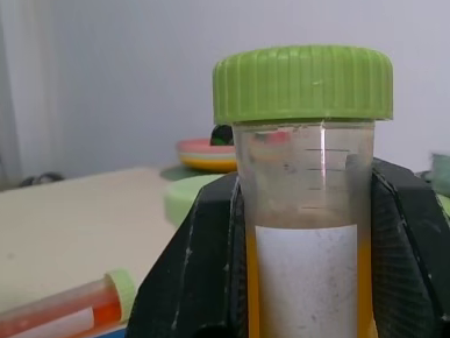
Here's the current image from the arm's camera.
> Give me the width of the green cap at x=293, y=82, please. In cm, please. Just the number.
1.2
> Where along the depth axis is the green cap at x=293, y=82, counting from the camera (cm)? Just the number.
7.2
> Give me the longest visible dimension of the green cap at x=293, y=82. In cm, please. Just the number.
3.2
